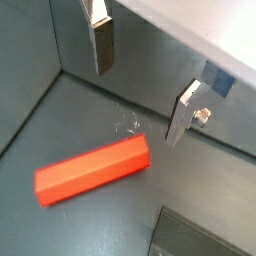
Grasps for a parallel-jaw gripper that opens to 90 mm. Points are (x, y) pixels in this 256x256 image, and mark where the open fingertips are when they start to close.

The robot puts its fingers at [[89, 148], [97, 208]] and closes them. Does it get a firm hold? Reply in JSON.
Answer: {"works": true}

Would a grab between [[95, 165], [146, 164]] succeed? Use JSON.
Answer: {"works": false, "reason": "too_narrow"}

